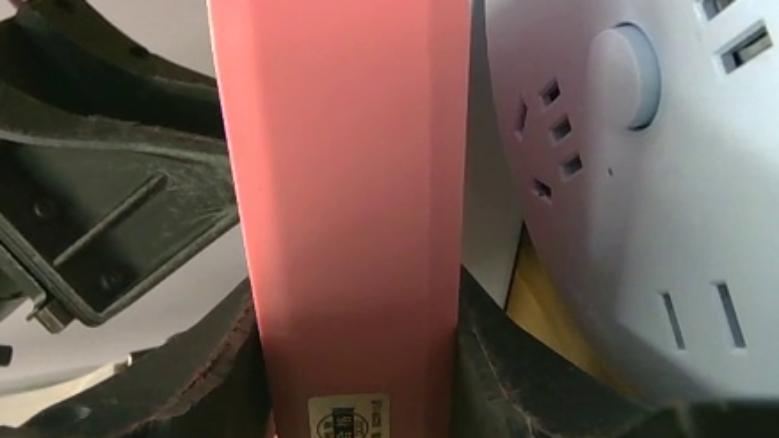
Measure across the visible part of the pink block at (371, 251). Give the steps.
Physical span ~ 3.1 cm
Endpoints: (248, 261), (459, 245)
Span in the image = sqrt((459 - 248)**2 + (261 - 245)**2) = 212 px
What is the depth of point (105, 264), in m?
0.20
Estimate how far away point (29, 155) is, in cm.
19.2
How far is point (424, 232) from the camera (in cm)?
10.0
